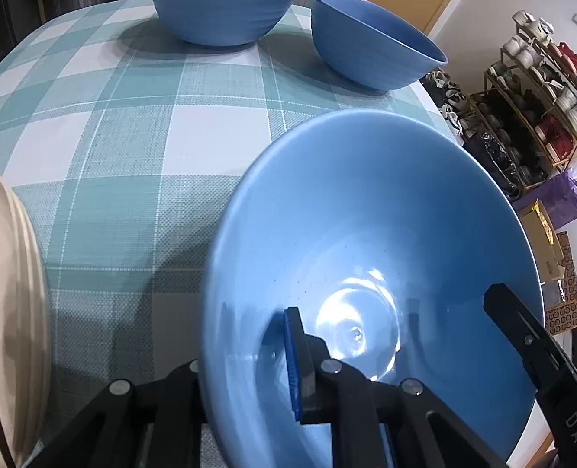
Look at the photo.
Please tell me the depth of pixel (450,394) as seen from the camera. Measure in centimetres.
Around 11.2 centimetres
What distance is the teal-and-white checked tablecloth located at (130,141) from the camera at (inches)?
Around 6.2 inches
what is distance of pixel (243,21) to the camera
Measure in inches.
Around 7.2 inches
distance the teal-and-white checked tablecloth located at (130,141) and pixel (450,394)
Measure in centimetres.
Around 26.4 centimetres
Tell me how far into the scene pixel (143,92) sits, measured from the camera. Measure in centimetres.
Around 17.8 centimetres
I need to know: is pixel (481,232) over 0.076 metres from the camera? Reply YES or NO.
YES
